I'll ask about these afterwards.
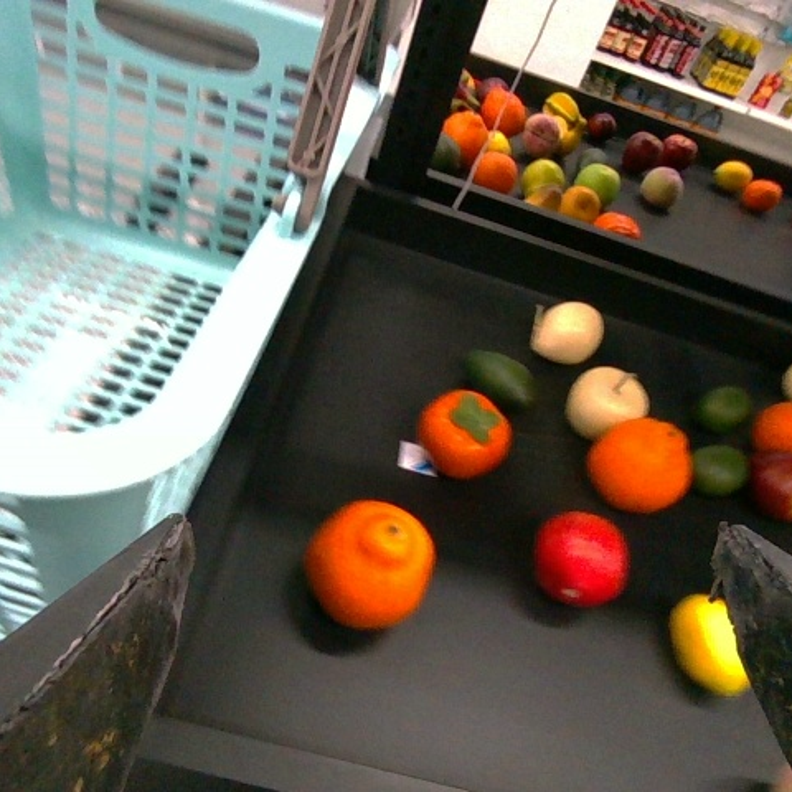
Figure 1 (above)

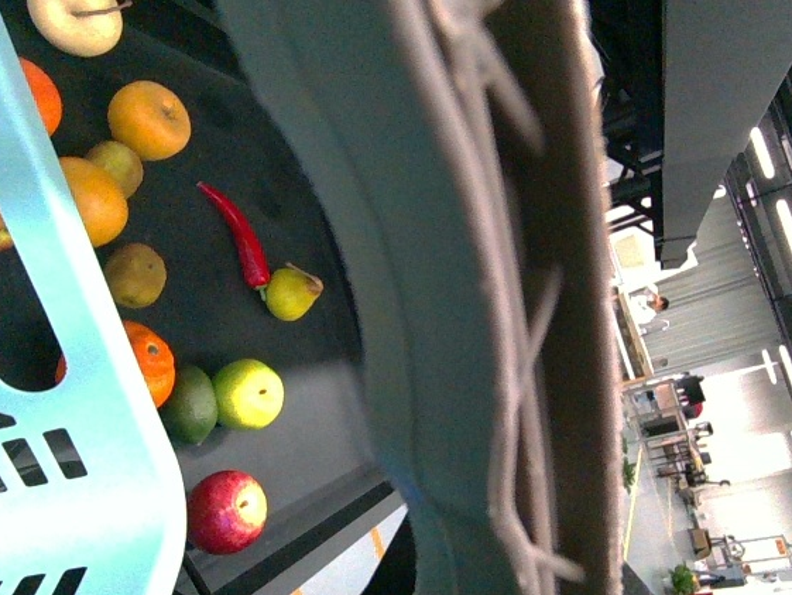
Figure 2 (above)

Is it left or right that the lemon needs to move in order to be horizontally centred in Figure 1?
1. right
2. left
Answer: 2
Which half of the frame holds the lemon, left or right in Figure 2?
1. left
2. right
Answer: 1
